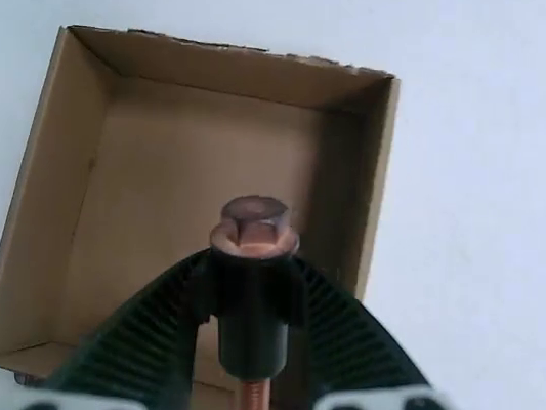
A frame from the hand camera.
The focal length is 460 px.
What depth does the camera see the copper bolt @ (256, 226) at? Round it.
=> 12 centimetres
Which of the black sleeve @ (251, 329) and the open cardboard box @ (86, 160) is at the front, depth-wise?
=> The black sleeve
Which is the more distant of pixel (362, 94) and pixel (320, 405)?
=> Pixel (362, 94)
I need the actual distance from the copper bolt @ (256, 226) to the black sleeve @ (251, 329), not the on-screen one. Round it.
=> 3 centimetres
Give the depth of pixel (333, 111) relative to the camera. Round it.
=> 23 centimetres
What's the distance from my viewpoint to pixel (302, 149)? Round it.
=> 23 centimetres
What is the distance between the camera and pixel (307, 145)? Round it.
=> 23 centimetres
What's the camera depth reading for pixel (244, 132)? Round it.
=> 24 centimetres
